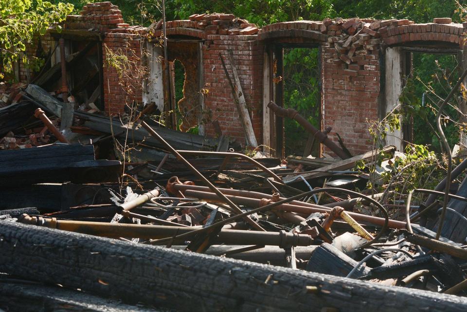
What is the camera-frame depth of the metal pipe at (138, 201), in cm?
925.8
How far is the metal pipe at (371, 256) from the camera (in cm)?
595.1
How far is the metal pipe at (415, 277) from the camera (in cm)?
569.9
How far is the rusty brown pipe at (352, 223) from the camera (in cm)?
801.6
